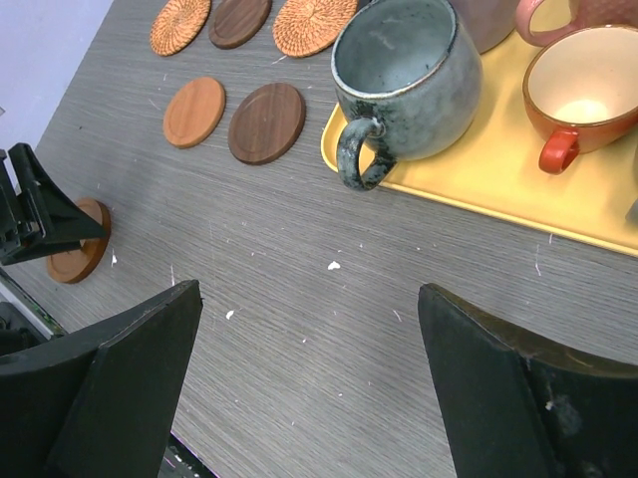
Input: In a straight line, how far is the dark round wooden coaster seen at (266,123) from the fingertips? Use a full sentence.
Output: The distance from the fingertips to the dark round wooden coaster seen at (266,123) is 277 mm.
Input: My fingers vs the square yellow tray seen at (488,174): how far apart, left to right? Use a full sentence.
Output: The off-center distance of the square yellow tray from the gripper centerline is 125 mm right.
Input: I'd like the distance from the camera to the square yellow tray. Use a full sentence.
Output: The estimated depth of the square yellow tray from the camera is 274 mm.
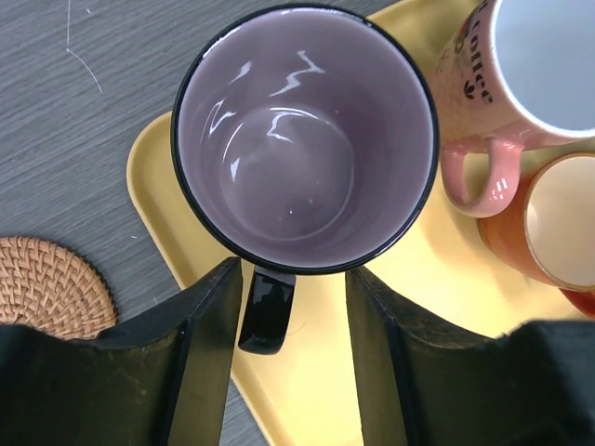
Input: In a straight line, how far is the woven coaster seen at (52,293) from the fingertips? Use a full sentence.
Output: The distance from the fingertips to the woven coaster is 128 mm.
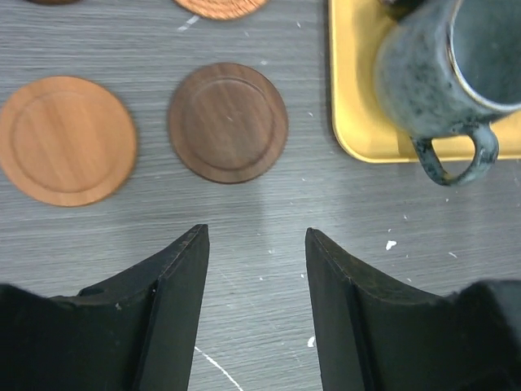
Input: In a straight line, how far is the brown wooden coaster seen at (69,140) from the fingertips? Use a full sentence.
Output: The distance from the fingertips to the brown wooden coaster seen at (69,140) is 156 mm.
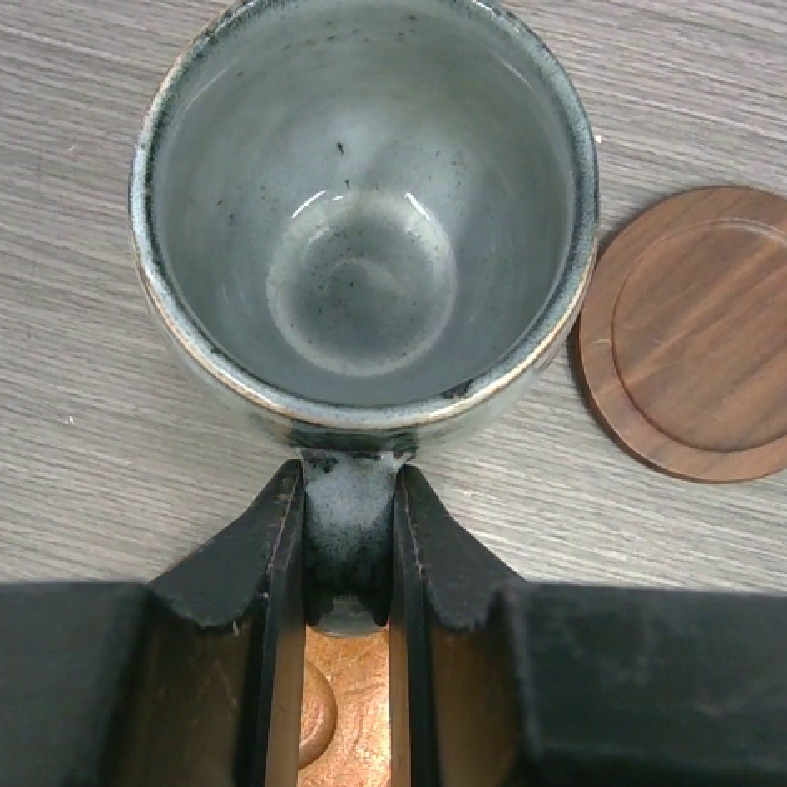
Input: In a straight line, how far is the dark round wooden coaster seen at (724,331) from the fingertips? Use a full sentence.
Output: The distance from the fingertips to the dark round wooden coaster is 130 mm.
